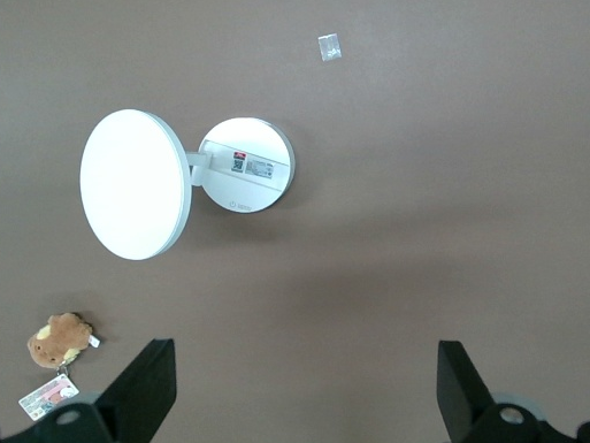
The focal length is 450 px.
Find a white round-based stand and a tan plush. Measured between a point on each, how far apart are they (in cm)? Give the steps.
White round-based stand: at (246, 165), depth ~ 55.2 cm
Tan plush: at (60, 338), depth ~ 59.2 cm
Gap across the image ~ 34.7 cm
Depth gap = 59.2 - 55.2 = 4.0 cm
Distance = sqrt(gap across the image**2 + depth gap**2) = sqrt(34.7**2 + 4.0**2) = 34.9 cm
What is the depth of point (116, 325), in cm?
62.5
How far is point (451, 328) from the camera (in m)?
0.595
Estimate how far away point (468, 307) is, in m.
0.590
